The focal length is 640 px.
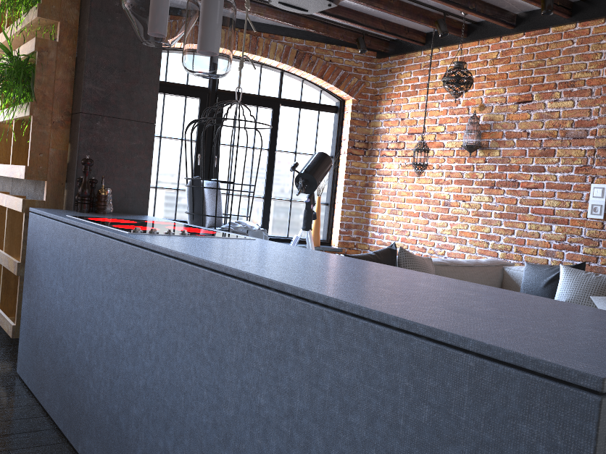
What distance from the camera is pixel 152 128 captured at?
137 inches

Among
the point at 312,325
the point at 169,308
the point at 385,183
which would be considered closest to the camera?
the point at 312,325

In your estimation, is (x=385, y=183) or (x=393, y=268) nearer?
(x=393, y=268)

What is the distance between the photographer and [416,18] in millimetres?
5452

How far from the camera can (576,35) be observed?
5002 millimetres

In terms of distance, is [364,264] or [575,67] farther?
[575,67]

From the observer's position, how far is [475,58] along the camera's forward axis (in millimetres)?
5794

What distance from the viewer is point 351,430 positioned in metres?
1.12

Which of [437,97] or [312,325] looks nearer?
[312,325]

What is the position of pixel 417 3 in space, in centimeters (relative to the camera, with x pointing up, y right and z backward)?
(186, 95, -533)

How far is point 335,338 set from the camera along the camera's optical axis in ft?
3.82

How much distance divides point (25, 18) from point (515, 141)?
12.6 feet

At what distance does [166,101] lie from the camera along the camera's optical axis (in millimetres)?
42973

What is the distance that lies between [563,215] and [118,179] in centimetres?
341

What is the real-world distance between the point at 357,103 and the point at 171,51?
200 cm

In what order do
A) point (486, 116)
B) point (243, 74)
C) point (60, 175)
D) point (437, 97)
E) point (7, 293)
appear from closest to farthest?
point (60, 175), point (7, 293), point (486, 116), point (437, 97), point (243, 74)

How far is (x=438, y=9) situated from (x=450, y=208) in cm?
177

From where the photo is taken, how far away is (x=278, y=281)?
52.4 inches

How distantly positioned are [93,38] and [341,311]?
2.63 m

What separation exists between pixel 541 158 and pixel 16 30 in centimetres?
392

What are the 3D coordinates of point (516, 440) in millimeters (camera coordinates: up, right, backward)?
(-281, 280, -850)

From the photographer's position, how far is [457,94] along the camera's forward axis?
548cm

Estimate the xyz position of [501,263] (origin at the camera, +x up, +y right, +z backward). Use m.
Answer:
(-0.29, 1.58, -5.13)
